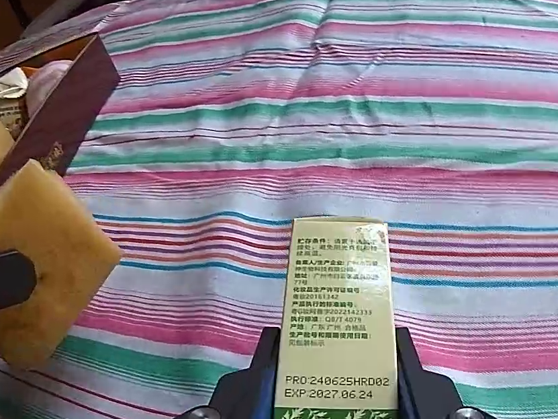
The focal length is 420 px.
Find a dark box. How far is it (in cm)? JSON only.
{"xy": [66, 122], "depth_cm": 25.3}
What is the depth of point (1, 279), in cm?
11.4
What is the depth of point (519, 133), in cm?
22.2
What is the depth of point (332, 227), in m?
0.12
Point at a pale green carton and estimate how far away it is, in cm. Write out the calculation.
Location: (335, 337)
Endpoints: (280, 335), (395, 335)
Apparent span = 395 - 280 = 115 px
Physical span: about 2.9 cm
Distance = focal length * physical span / apparent span = 420 * 2.9 / 115 = 10.6 cm
